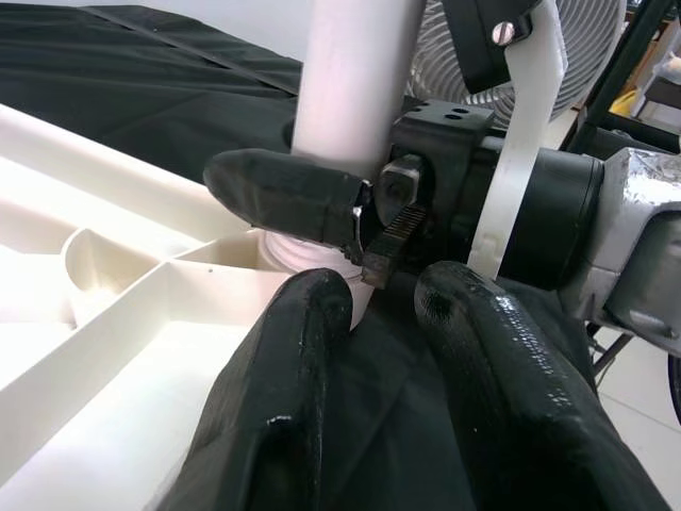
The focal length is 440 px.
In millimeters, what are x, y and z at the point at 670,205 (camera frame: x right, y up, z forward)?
(80, 12, 101)

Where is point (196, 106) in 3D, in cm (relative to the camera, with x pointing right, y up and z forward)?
(-11.9, 12.2, 34.9)

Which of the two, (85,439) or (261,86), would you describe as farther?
(261,86)

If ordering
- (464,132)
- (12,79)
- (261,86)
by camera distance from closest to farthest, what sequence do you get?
(464,132) < (12,79) < (261,86)

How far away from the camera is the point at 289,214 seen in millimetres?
129

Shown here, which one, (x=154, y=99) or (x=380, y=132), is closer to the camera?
(x=380, y=132)

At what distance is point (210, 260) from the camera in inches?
6.68

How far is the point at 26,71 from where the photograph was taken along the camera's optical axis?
314 millimetres

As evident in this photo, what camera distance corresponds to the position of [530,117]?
0.10 metres

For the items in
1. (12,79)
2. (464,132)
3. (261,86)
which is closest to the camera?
(464,132)

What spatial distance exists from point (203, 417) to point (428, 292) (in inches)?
2.01

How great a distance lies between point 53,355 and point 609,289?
155 mm

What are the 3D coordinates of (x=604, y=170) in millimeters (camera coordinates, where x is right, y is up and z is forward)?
(76, 24, 121)

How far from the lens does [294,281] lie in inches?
3.42

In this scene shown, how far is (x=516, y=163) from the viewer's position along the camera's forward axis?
104mm

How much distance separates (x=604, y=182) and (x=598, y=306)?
3.5cm

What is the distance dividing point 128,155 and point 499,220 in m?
0.22

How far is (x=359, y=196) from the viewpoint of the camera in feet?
0.40

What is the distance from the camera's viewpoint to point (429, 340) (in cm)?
9.4

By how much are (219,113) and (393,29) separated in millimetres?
266

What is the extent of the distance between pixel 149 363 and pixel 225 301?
34 mm

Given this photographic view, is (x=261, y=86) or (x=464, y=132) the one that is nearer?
(x=464, y=132)

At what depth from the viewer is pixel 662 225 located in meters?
0.10
